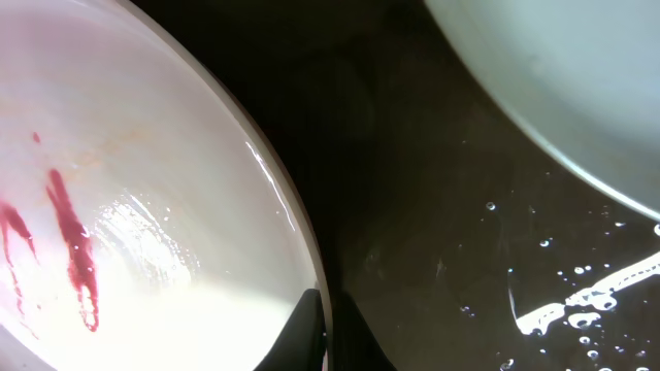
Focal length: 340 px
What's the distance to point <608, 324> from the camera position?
roughly 0.087 m

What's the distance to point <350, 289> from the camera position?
roughly 0.101 m

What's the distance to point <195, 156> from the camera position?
roughly 0.092 m

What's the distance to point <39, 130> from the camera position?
roughly 0.100 m

